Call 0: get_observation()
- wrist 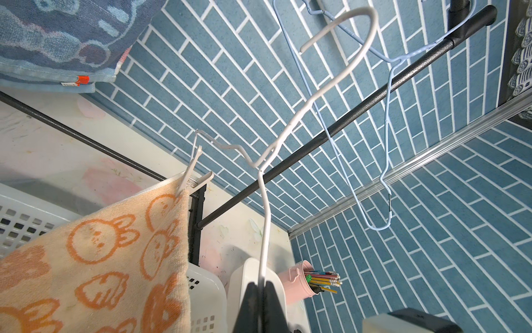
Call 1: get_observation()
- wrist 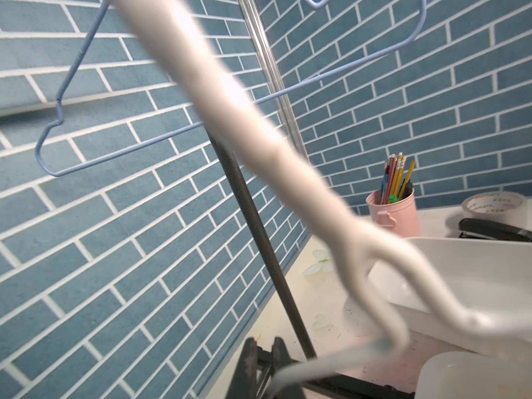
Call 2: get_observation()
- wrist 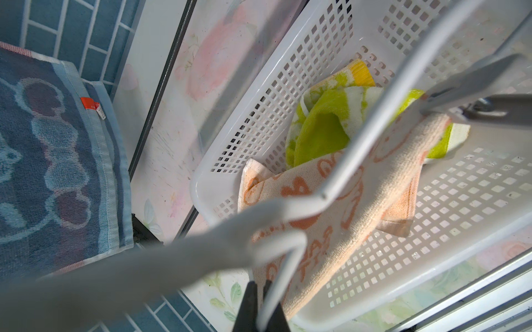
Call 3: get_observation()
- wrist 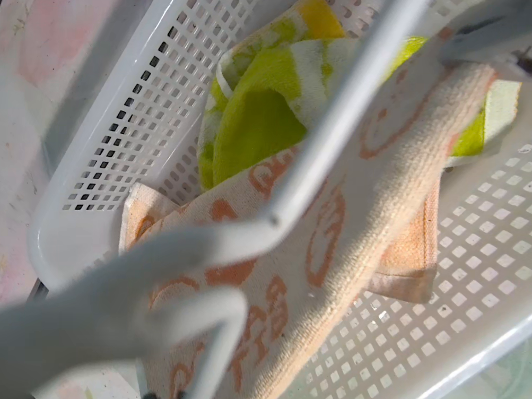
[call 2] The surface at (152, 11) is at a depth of 35.0 centimetres.
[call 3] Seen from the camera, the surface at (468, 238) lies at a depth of 31.1 centimetres.
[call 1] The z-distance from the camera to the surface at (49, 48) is 32.6 centimetres.
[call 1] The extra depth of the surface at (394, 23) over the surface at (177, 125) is 7.8 centimetres.
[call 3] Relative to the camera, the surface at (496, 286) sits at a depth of 28.0 centimetres.
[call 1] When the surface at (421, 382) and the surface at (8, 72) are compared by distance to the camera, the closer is the surface at (421, 382).
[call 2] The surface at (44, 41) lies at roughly 29.5 centimetres from the camera.
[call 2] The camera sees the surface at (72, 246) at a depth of 20.2 centimetres.
